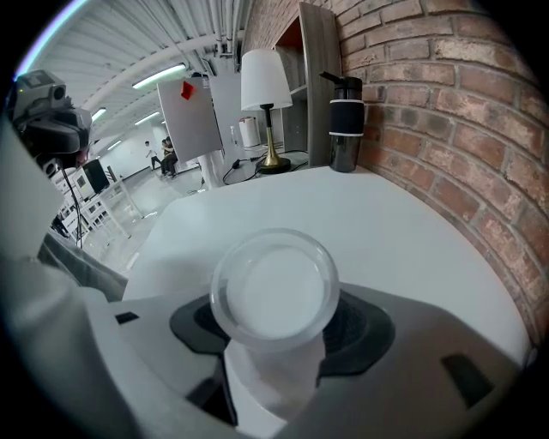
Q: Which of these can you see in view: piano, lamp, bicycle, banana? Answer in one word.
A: Lamp
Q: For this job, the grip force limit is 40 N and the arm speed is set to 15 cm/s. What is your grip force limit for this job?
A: The grip force limit is 40 N.
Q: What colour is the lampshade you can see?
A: The lampshade is white.
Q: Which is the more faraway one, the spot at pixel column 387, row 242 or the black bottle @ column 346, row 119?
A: The black bottle @ column 346, row 119.
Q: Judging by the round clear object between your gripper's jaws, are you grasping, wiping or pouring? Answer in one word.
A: Grasping
